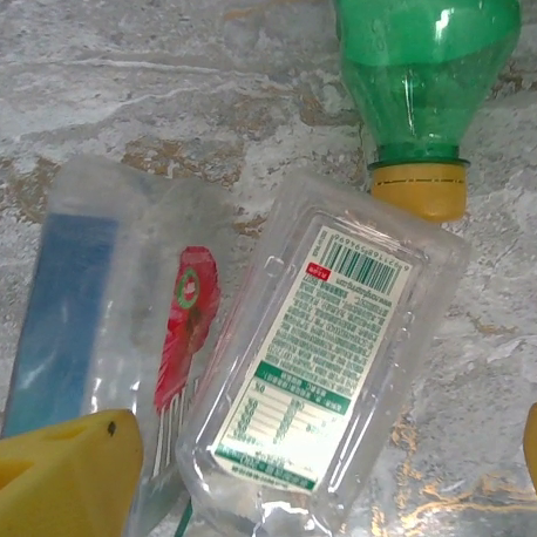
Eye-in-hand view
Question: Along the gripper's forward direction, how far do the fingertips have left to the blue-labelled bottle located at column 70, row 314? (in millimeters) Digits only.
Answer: 45

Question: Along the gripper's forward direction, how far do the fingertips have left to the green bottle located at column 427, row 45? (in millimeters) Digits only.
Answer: 69

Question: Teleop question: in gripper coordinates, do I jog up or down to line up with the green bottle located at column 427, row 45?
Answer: up

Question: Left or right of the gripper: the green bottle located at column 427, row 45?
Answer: right

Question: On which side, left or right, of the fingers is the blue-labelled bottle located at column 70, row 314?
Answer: left

